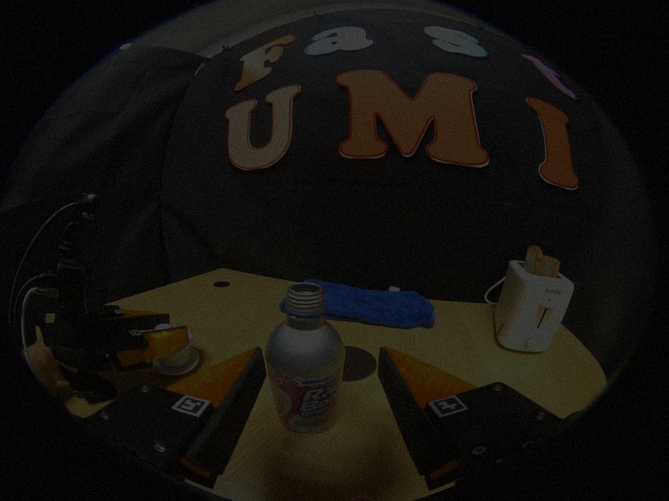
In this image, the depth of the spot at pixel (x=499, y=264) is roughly 43 centimetres.
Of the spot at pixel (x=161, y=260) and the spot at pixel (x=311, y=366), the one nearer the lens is the spot at pixel (x=311, y=366).
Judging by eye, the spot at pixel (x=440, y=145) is 40 centimetres from the camera.
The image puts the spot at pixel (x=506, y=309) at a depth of 32 centimetres.
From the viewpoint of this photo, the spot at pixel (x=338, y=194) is 53 centimetres away.
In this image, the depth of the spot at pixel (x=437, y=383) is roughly 9 centimetres.
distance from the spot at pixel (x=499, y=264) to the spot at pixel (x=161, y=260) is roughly 118 centimetres
